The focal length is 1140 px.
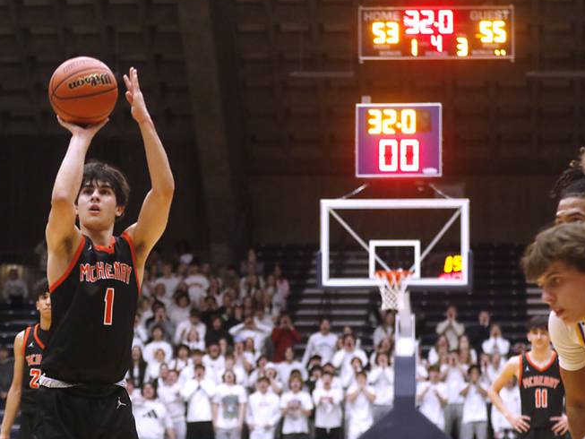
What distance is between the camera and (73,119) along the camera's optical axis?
16.8 ft

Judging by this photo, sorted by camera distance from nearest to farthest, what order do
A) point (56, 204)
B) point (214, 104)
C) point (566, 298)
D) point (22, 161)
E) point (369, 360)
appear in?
point (566, 298), point (56, 204), point (369, 360), point (214, 104), point (22, 161)

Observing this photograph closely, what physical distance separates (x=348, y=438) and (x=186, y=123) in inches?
397

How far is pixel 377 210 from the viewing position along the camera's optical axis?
954 inches

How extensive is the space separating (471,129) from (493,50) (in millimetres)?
7629

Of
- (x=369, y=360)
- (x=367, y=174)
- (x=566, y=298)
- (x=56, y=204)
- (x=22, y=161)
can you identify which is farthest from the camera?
(x=22, y=161)

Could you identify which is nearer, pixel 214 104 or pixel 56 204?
pixel 56 204

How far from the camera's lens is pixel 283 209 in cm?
2525

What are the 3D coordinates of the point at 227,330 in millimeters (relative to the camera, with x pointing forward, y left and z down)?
(17725, 1006, 1726)

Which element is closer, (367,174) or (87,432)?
(87,432)

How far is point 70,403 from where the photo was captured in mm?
5018

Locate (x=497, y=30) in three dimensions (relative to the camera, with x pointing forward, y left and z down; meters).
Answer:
(15.77, -2.83, -2.60)

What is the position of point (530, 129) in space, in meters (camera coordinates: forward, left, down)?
(23.26, -4.85, -1.83)

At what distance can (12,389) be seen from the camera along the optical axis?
25.3 feet

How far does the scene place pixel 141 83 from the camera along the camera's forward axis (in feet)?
72.9

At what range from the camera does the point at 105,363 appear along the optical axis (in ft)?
16.5

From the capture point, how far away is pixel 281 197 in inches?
992

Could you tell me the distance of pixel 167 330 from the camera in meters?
17.7

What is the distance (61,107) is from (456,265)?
36.6 feet

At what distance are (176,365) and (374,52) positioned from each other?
5.12 metres

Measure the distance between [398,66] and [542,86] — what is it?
9.51 ft

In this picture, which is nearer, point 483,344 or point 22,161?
point 483,344

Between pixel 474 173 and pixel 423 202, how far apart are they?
9.79m
